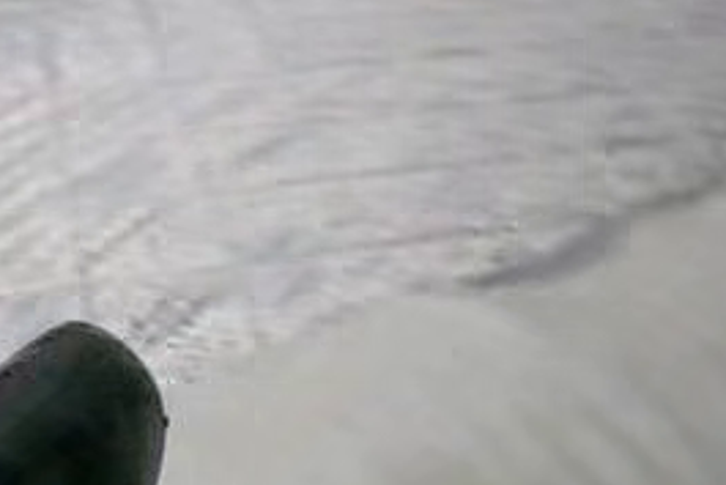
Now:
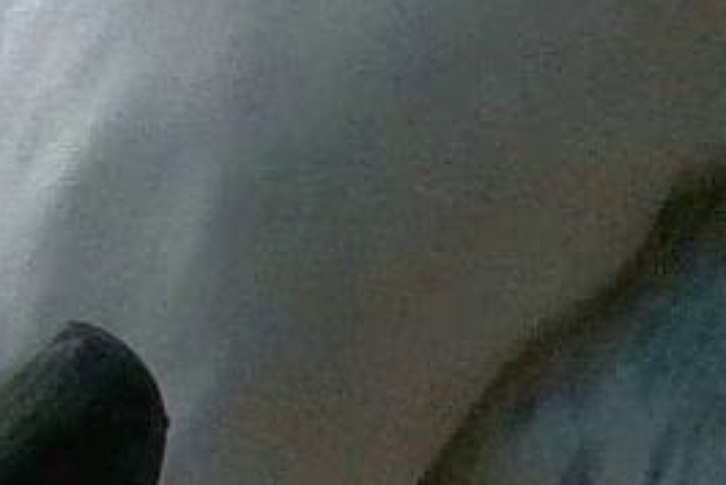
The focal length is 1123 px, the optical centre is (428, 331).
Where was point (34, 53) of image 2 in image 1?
out of view
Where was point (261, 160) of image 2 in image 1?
out of view
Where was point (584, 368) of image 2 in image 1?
out of view
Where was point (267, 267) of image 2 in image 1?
out of view
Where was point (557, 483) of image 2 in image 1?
out of view
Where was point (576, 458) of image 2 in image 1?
out of view
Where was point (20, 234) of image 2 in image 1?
out of view
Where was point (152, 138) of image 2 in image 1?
out of view
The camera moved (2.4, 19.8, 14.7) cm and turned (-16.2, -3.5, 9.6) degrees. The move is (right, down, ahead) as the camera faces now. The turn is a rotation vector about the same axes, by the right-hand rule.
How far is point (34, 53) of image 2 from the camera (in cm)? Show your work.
Same point in image 1: out of view, so can't triangulate
Estimated depth ≈ 12.4 cm
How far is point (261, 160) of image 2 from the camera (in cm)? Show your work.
Same point in image 1: out of view, so can't triangulate
Estimated depth ≈ 12.5 cm
